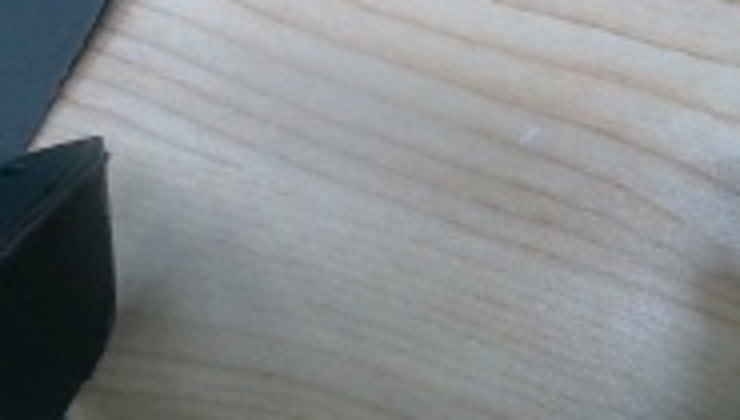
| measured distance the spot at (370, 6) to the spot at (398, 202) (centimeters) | 3.1 |
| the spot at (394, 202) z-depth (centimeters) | 11.4 |
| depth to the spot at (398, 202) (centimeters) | 11.4 |
